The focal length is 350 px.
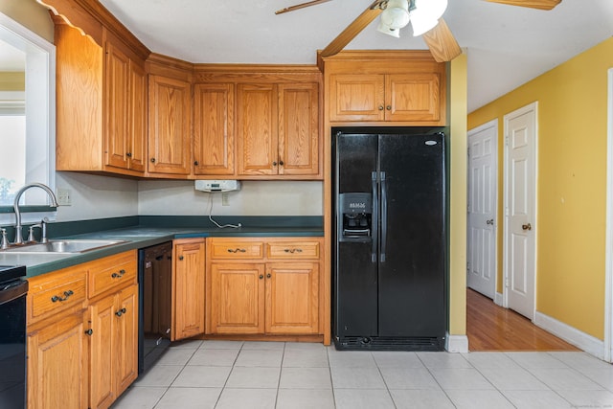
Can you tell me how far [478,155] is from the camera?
4.44m

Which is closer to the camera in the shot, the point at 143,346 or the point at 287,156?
the point at 143,346

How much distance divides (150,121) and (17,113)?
83 cm

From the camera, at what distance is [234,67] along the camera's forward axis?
302 centimetres

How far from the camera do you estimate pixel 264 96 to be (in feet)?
10.0

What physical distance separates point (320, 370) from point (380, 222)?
1.13 metres

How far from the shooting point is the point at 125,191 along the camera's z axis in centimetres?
312

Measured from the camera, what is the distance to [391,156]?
267 cm

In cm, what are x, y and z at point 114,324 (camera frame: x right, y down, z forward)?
(-101, 63, 185)

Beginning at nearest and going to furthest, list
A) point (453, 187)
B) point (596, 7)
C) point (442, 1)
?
point (442, 1)
point (596, 7)
point (453, 187)

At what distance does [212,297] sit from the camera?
2.81 m

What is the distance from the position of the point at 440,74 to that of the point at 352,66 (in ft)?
2.27

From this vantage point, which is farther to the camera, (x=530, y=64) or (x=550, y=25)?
(x=530, y=64)

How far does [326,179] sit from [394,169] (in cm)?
53

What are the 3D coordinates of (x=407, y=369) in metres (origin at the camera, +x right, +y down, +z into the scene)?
(0.69, 1.13, 2.41)

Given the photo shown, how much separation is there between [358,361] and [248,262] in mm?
1103

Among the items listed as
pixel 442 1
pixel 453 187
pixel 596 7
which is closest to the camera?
pixel 442 1

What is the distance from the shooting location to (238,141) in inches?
121

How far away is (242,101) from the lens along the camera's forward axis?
3.06 m

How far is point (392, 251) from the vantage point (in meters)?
2.68

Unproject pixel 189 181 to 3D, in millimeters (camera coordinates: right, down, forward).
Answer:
(-1119, -219, 3354)

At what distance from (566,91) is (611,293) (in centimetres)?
165
